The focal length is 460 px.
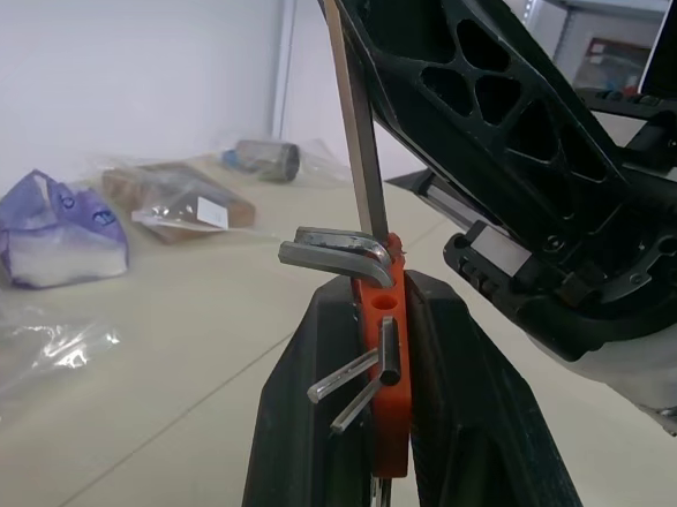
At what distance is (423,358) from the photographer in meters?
0.068

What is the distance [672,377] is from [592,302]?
45 millimetres

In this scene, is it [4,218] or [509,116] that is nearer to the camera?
[509,116]

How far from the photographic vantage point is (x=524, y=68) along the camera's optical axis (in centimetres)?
7.2

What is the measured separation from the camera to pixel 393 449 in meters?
0.067

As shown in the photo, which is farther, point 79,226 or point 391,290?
point 79,226

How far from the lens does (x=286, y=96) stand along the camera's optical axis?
1108 millimetres

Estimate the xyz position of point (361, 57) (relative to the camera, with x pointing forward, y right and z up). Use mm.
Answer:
(70, 4, 30)

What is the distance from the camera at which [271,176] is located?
2.267 feet

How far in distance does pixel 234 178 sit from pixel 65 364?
0.422 m

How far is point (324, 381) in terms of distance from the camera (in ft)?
0.199

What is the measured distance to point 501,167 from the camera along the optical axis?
0.078 m

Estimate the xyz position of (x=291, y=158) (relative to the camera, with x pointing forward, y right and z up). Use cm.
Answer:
(69.1, -7.2, 14.4)

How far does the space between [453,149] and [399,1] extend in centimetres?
2.4

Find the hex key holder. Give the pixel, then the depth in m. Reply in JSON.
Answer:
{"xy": [388, 364], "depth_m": 0.066}

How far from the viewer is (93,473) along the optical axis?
0.253 meters

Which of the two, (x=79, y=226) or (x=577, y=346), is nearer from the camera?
(x=577, y=346)

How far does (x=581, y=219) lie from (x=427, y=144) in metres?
0.038
